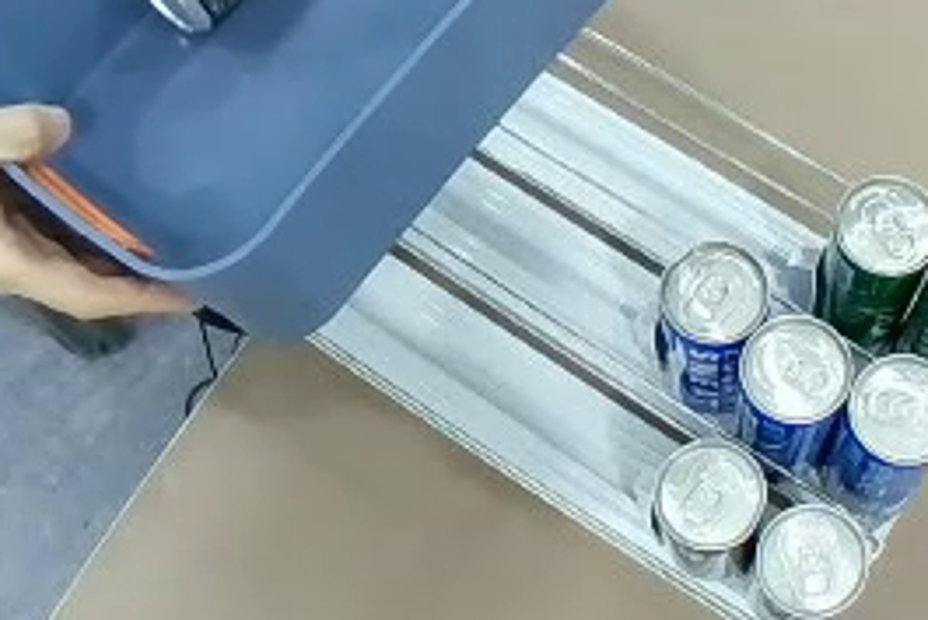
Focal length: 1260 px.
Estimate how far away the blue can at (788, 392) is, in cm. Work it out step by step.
Actual size ≈ 4.9 cm
Endpoints: (740, 392), (849, 392)
Apparent size = 849 - 740 = 109 px
Distance from the camera = focal length * actual size / apparent size = 1260 * 4.9 / 109 = 56.6 cm
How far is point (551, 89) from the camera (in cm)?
76.4
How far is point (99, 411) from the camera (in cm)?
165.1
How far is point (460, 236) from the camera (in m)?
0.739
